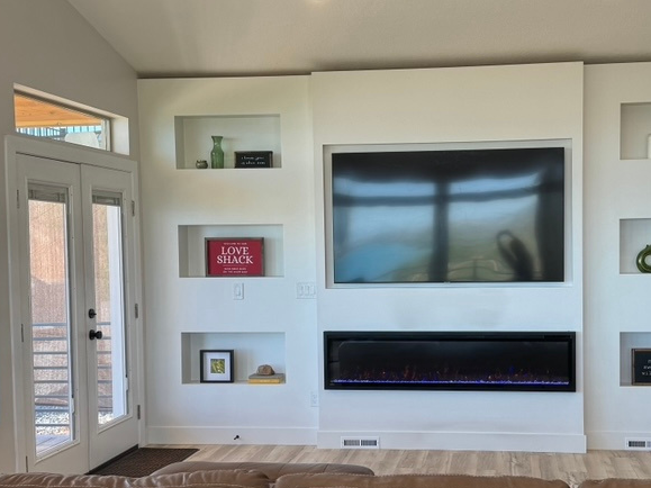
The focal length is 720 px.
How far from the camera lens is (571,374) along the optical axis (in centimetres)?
472

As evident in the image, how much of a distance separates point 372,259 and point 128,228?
1.75 m

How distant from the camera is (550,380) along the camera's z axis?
477cm

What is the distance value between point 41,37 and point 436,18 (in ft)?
7.61

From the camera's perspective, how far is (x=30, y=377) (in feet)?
13.8

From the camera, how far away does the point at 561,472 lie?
4.31m

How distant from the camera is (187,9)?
4.62 metres

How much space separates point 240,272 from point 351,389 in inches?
48.3

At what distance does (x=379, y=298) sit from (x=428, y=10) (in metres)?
1.93

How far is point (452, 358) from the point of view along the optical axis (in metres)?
4.93

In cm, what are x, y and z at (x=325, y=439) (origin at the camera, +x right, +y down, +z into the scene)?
(1, 141, 513)

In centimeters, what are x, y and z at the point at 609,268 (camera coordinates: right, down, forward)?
(197, 17, 477)

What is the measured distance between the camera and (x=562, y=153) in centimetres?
480

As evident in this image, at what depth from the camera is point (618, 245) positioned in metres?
4.81

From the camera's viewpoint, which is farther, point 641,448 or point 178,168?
point 178,168

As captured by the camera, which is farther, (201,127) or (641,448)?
(201,127)

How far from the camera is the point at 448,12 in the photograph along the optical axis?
14.5 ft

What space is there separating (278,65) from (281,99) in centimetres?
24

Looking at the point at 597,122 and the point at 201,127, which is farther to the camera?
the point at 201,127

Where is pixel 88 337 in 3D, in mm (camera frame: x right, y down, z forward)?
(-1505, 611, 4787)

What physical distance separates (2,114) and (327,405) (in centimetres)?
273
